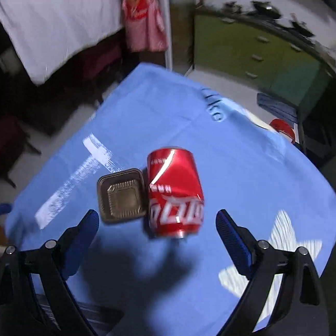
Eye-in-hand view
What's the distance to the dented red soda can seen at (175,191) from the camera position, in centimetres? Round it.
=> 17 cm
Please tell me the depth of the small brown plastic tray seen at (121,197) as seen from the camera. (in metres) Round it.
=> 0.21 m
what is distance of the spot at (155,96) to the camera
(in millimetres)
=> 320 mm
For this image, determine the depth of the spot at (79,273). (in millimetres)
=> 178 mm
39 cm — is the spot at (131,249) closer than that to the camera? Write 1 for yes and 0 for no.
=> 1
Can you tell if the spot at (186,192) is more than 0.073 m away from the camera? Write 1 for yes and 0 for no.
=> 1
